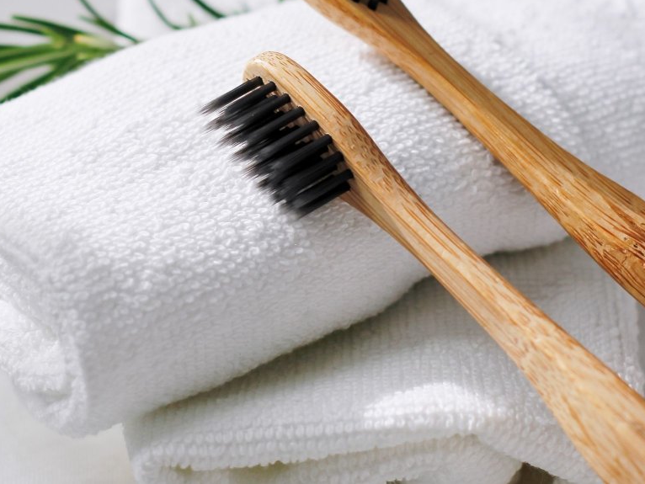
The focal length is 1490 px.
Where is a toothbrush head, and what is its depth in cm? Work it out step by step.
Pixel: (281, 145)
Edges: (227, 93), (333, 199)
Apparent size = sqrt((333 - 227)^2 + (199 - 93)^2) = 150 px
True size: about 2.4 cm
Distance = focal length * true size / apparent size = 1490 * 2.4 / 150 = 23.8 cm
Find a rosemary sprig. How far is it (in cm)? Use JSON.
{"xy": [26, 58], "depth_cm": 32.0}
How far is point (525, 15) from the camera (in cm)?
28.3
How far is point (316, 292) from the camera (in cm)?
24.2
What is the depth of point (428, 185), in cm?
25.2
